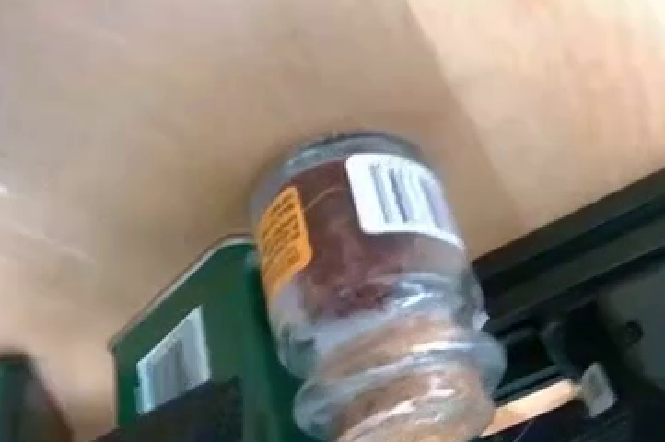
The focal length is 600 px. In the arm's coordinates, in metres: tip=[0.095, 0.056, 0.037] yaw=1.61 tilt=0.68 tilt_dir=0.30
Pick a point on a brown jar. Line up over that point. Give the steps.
Brown jar: pixel (374, 301)
Going straight down, the gripper lands at: (445, 402)
Offset right in the image ~ -0.009 m
Offset up in the image ~ 0.015 m
Image right, in the arm's axes = (cos(yaw), sin(yaw)) = (cos(1.61), sin(1.61)) = (-0.039, 0.999)
Image up, in the arm's axes = (-sin(yaw), cos(yaw)) = (-0.999, -0.039)
Move = offset right * image right + offset up * image up = -0.009 * (-0.039, 0.999) + 0.015 * (-0.999, -0.039) = (-0.015, -0.010) m
Goal = tip + move = (0.095, 0.056) + (-0.015, -0.010) = (0.080, 0.046) m
Distance to move = sqrt((-0.015)**2 + (-0.010)**2) = 0.018 m
Already lined up (within 0.02 m)? 0.018 < 0.02, so yes
